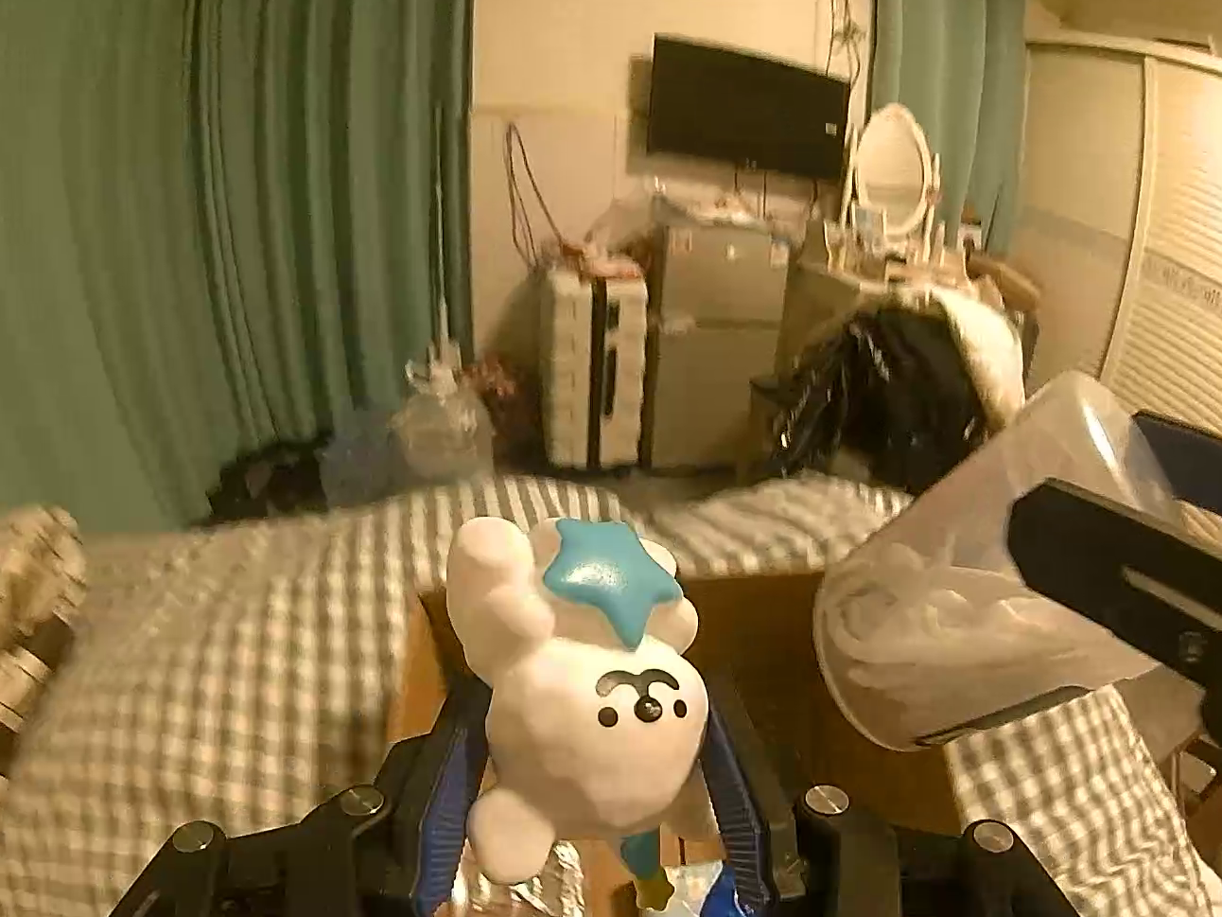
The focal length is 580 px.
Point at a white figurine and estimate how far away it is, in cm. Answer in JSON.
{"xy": [573, 615], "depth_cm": 9.8}
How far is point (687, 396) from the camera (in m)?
1.744
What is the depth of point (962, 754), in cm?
26.2
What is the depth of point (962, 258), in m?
1.820
